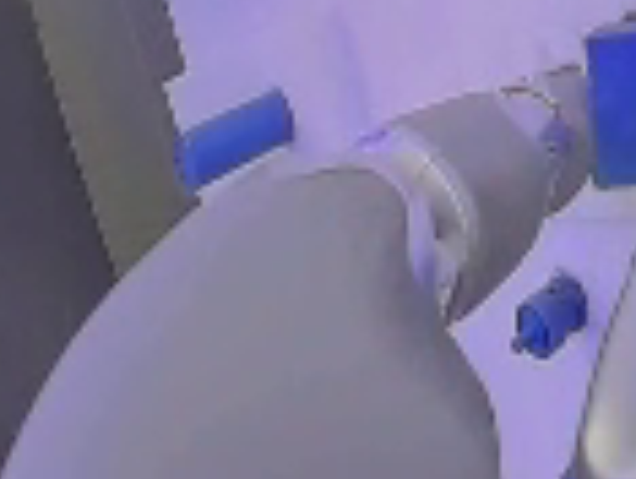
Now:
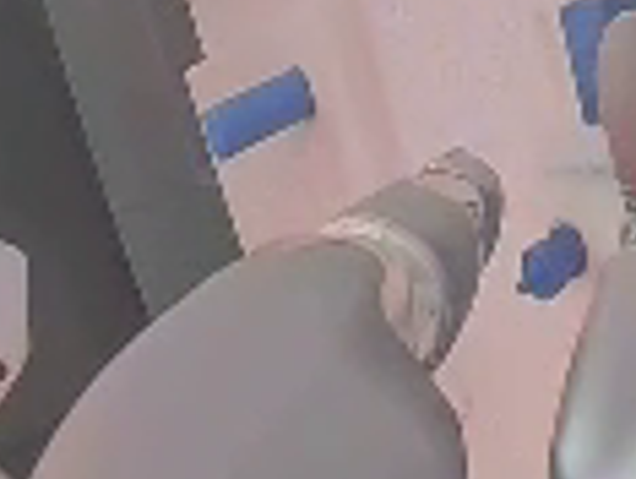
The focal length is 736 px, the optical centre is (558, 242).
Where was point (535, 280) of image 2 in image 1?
[531, 337]
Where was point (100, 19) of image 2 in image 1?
[81, 23]
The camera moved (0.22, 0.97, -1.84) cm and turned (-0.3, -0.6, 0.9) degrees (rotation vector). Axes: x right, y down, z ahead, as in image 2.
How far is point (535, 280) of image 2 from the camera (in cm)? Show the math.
In image 1: (531, 337)
Lens distortion: too large to triangulate
Estimated depth ~ 20.4 cm
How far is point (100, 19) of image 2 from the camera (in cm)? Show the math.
In image 1: (81, 23)
Lens distortion: too large to triangulate
Estimated depth ~ 45.8 cm
